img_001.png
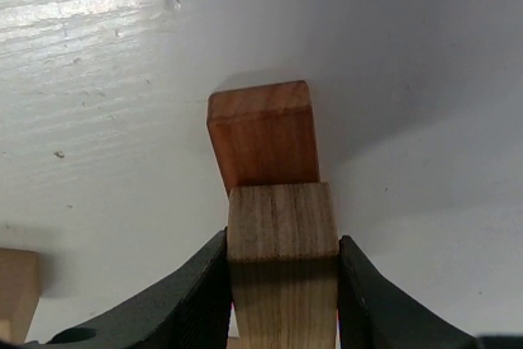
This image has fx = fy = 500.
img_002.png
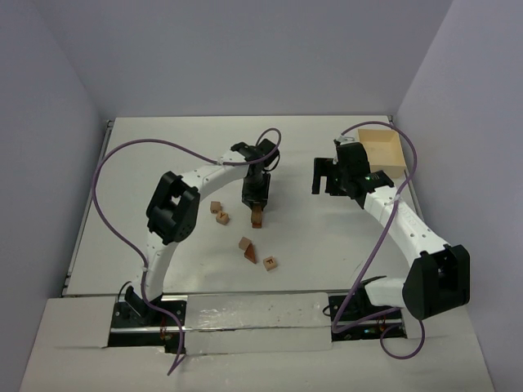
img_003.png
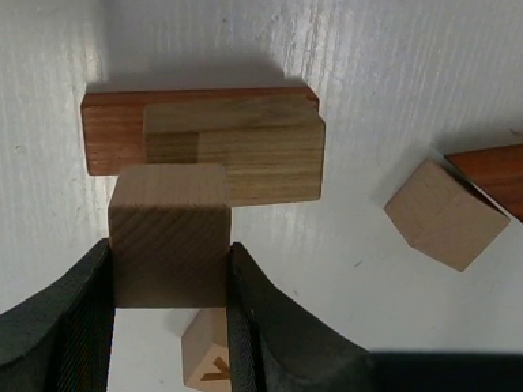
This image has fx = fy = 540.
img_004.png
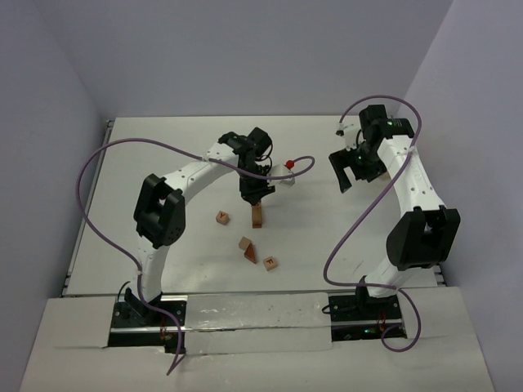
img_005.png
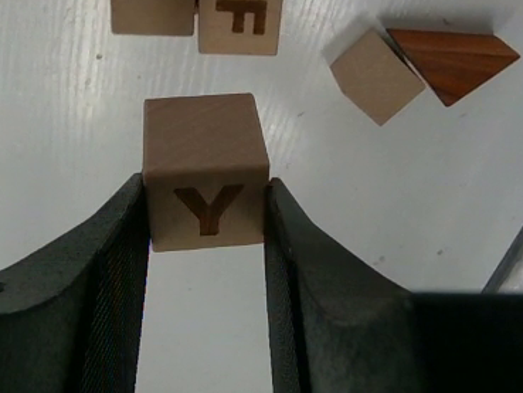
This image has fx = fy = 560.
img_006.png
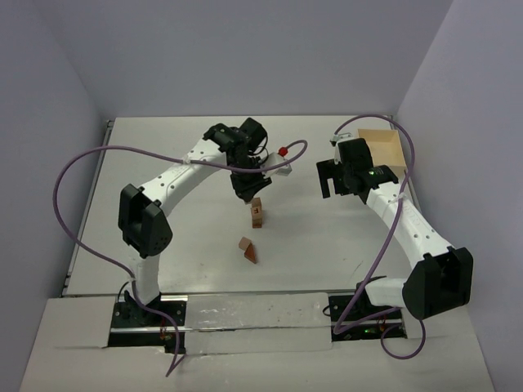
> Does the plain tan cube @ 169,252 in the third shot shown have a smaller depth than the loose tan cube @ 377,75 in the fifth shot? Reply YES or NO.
YES.
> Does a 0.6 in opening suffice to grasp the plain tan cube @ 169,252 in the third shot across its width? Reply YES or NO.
NO.
